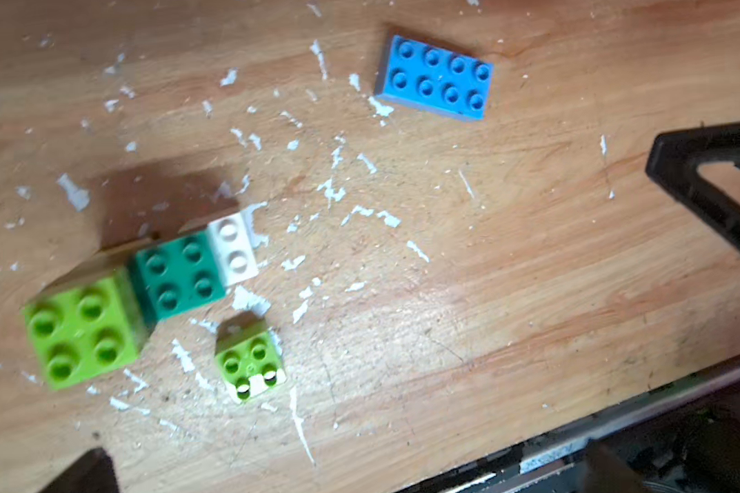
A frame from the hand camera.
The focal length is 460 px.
**Question:** Someone ordered these by distance from the lens, farthest first: the blue brick at pixel [432, 78], then the lime brick at pixel [87, 331]. Is that wrong or correct?
**Answer:** correct

**Question:** Loading items starting from the right side of the image, is the lime brick at pixel [87, 331] loaded after or before the blue brick at pixel [432, 78]?
**Answer:** after

**Question:** Which of the blue brick at pixel [432, 78] or the lime brick at pixel [87, 331] could the wrist camera touch with a shorter straight move?
**Answer:** the lime brick

**Question:** If only the blue brick at pixel [432, 78] can be moved, which way, left or right, should it go in the camera image to line up with the gripper?
**Answer:** left

